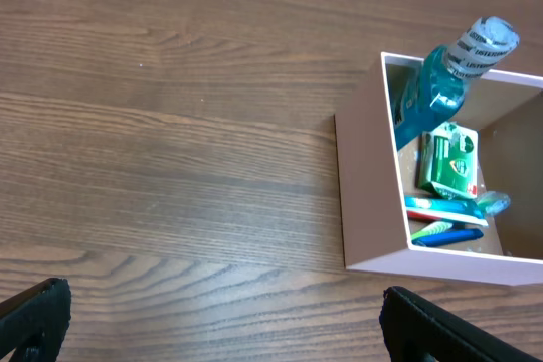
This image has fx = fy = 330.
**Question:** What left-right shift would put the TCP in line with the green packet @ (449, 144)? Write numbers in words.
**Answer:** twenty-five centimetres to the right

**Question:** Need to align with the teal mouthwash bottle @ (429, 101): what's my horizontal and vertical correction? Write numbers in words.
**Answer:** sixteen centimetres to the right, then two centimetres up

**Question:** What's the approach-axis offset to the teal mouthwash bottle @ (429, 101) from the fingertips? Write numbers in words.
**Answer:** nineteen centimetres

